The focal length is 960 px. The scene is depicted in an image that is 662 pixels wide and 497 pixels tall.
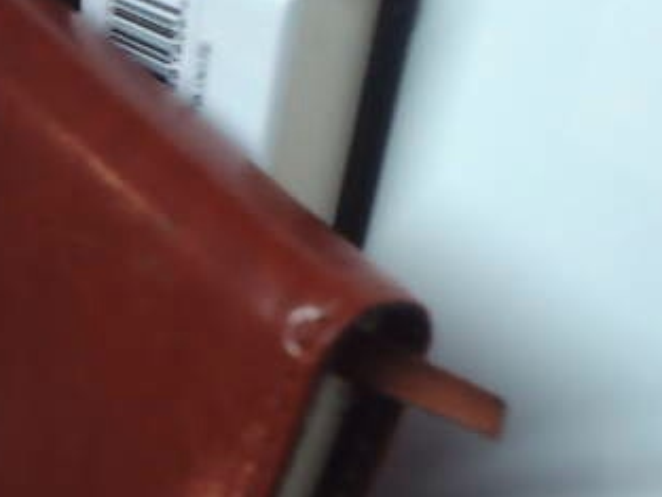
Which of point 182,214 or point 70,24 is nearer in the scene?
point 182,214

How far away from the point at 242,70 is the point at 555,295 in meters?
0.052

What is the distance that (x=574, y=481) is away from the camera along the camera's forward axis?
4.92 inches

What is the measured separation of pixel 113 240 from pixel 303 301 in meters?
0.034

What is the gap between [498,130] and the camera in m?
0.131

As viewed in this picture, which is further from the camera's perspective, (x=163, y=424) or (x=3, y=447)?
(x=3, y=447)

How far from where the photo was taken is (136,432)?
0.400ft

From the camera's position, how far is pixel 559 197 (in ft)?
0.407

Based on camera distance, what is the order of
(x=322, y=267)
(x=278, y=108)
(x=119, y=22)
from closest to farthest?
(x=322, y=267)
(x=278, y=108)
(x=119, y=22)

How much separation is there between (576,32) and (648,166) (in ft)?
0.063

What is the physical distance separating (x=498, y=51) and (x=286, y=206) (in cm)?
3.7

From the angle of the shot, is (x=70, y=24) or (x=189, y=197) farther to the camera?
(x=70, y=24)

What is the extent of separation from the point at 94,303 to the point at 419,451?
2.13 inches

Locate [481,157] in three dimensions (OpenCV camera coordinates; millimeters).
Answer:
(21, -13, 133)

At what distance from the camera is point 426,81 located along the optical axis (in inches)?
5.49

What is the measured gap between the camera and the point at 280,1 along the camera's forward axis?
12.7 centimetres

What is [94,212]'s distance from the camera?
126mm

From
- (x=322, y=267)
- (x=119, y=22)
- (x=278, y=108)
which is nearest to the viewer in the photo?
(x=322, y=267)

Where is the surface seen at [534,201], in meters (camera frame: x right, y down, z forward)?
(0.027, -0.006, 0.127)

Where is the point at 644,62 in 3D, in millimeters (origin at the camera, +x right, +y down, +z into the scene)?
(37, -22, 114)

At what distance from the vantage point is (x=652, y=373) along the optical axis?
11.6cm

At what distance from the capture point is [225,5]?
0.135 meters

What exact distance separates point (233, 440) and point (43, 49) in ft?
0.223
